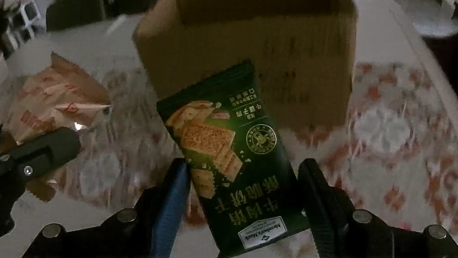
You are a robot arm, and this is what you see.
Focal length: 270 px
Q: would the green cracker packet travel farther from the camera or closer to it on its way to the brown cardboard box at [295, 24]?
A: Farther.
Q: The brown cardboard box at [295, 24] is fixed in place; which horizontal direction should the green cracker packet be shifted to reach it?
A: Right.
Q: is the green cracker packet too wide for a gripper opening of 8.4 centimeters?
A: No.
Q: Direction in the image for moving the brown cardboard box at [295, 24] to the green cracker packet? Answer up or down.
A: Down.
